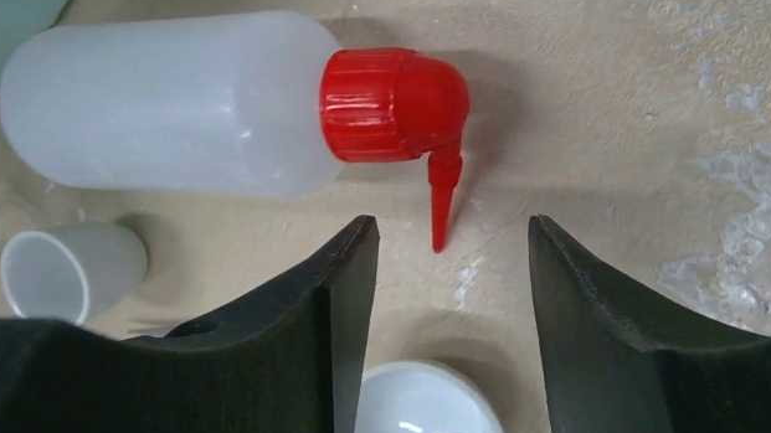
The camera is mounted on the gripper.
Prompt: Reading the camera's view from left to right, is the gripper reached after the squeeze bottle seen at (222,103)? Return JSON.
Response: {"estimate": "yes"}

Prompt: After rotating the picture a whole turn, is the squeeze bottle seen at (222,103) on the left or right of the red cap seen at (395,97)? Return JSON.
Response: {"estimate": "left"}

